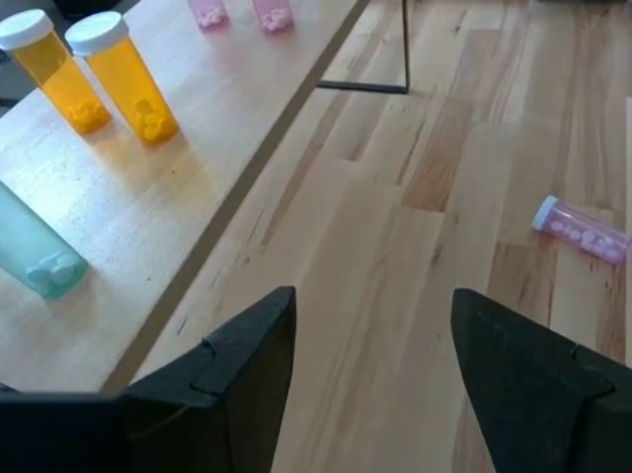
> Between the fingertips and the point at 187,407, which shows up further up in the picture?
The fingertips are further up in the picture.
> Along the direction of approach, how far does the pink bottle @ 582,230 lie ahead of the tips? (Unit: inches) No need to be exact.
8 inches forward.
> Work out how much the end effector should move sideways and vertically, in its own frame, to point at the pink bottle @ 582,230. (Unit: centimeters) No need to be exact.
Go 16 centimeters right and 5 centimeters down.
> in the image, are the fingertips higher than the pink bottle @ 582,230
No.
